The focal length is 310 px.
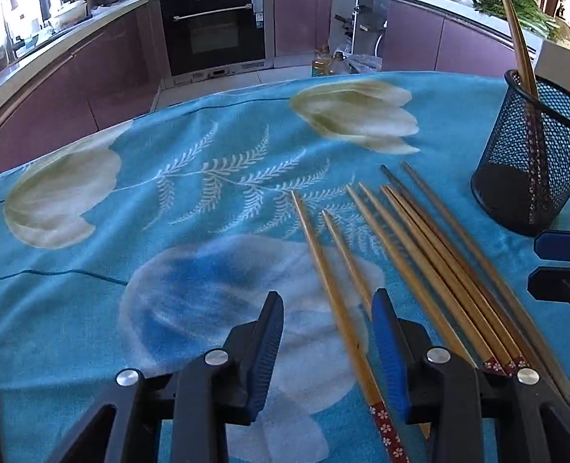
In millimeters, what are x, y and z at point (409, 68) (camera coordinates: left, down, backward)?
(-515, -705, -1104)

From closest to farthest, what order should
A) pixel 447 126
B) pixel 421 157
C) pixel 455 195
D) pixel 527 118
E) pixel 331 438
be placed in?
pixel 331 438 < pixel 527 118 < pixel 455 195 < pixel 421 157 < pixel 447 126

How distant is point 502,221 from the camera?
18.0cm

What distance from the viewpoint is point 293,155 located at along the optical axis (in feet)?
0.778

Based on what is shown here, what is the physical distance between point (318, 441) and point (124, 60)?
1.697m

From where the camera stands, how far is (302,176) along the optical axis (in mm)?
221

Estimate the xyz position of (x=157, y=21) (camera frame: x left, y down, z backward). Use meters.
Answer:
(0.969, -1.460, -1.671)

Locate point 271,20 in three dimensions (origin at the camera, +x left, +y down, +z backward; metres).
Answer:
(0.151, -1.555, -1.882)

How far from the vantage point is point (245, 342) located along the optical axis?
91 mm

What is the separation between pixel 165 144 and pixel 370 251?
0.190 meters

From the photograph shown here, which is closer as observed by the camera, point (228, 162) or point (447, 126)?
point (228, 162)

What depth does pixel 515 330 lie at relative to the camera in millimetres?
129

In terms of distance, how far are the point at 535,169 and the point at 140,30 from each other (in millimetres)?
2245

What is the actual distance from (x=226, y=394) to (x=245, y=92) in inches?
11.12

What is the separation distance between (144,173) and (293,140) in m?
0.127

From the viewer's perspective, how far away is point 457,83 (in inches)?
12.38

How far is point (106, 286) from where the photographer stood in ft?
0.548

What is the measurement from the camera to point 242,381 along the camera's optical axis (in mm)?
75

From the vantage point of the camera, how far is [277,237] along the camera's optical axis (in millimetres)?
186

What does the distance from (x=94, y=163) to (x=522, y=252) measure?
357 mm

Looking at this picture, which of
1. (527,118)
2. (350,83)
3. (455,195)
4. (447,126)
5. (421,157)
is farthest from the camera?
(350,83)

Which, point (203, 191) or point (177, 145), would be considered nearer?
point (203, 191)

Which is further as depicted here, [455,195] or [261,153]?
[261,153]
